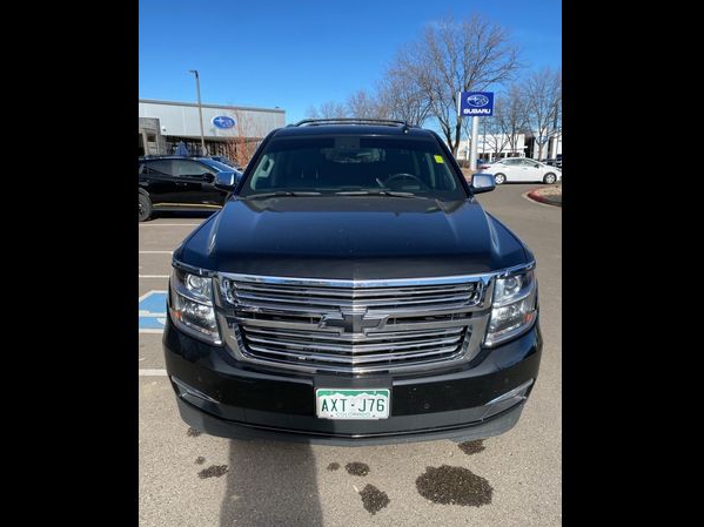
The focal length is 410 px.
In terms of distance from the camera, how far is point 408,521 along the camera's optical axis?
189 cm

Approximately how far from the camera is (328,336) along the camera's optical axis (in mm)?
1724

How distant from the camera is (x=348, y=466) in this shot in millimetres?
2217

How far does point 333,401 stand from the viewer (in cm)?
172

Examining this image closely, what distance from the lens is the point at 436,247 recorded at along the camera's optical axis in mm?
1850

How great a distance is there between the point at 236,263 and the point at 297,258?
0.90ft

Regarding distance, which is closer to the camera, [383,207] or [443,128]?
[383,207]

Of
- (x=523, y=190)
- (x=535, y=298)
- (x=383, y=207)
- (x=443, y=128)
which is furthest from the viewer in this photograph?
(x=443, y=128)

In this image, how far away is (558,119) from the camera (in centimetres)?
5771

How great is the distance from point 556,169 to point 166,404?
27949 millimetres

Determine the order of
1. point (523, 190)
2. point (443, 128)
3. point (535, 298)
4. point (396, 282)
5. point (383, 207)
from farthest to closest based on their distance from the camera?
point (443, 128)
point (523, 190)
point (383, 207)
point (535, 298)
point (396, 282)

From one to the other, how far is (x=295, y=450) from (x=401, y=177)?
2.04 meters

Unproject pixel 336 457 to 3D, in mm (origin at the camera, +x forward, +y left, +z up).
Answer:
(2276, 86, -1086)

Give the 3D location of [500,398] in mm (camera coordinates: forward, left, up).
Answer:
(1854, -673, -615)

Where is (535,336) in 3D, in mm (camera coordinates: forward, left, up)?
(1969, -884, -351)

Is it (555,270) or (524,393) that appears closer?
(524,393)

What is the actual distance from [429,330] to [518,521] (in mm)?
1040

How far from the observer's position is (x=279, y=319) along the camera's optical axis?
5.71 feet

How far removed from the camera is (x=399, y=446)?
2368 millimetres

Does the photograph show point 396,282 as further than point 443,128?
No

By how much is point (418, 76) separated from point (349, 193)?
104ft

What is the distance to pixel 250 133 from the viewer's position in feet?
131

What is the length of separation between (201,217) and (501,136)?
7014cm
